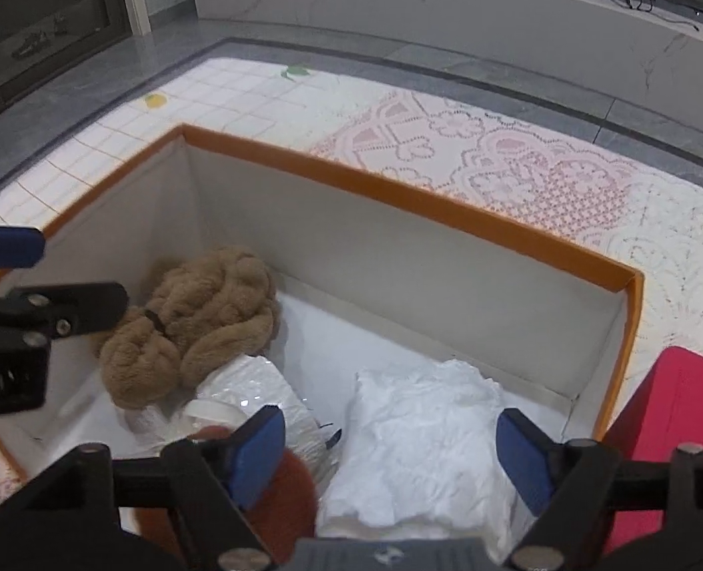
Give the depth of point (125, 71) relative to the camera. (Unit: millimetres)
roughly 1861mm

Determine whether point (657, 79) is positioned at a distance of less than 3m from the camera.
yes

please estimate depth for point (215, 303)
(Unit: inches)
roughly 11.4in

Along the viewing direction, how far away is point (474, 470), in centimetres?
roughly 18.9cm

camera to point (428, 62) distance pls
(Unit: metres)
roughly 1.609m

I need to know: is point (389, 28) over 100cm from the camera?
yes

